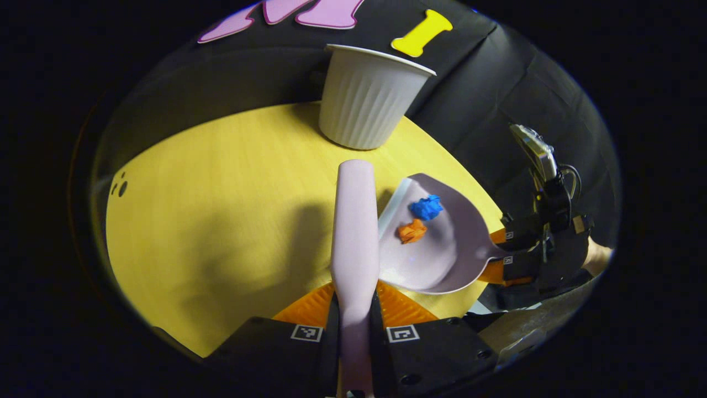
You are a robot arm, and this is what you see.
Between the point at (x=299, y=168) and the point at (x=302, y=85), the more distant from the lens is the point at (x=302, y=85).
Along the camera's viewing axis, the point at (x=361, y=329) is 3.5 inches out.
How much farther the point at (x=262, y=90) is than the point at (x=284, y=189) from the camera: 1.7 inches.
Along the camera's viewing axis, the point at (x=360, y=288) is 4.0 inches out.
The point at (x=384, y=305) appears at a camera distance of 3.9 inches.
